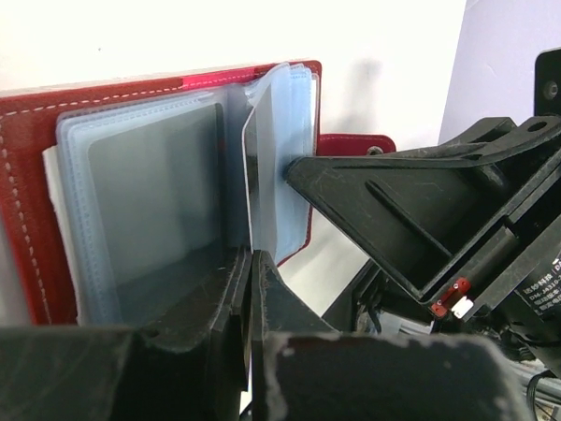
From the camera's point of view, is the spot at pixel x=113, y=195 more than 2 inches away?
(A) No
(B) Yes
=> B
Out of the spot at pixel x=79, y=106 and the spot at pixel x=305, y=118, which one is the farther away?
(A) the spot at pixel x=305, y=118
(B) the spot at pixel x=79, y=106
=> A
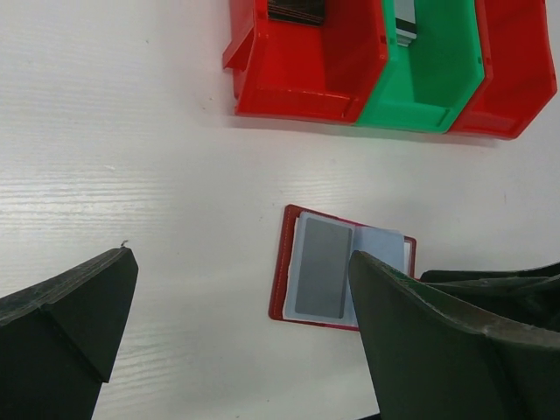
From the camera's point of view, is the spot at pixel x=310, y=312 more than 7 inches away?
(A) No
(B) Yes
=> B
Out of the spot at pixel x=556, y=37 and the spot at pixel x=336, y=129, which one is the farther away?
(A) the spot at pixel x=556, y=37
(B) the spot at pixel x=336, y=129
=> A
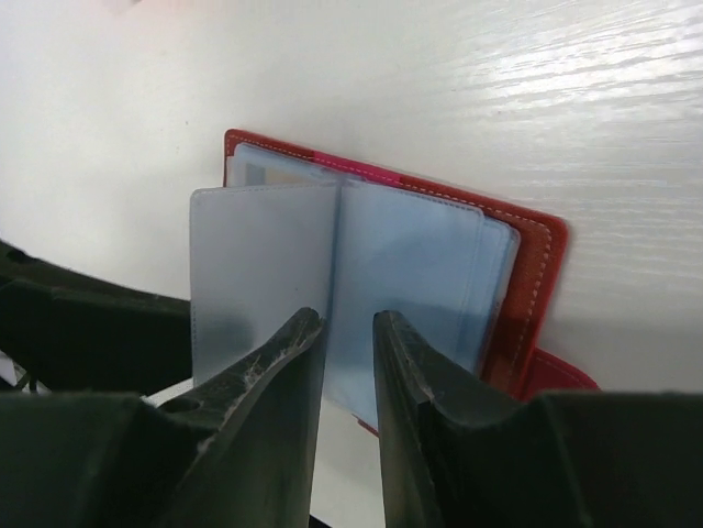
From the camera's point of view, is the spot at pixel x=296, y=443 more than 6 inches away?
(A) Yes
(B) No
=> B
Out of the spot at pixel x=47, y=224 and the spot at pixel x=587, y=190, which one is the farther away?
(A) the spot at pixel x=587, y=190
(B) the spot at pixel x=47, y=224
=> B
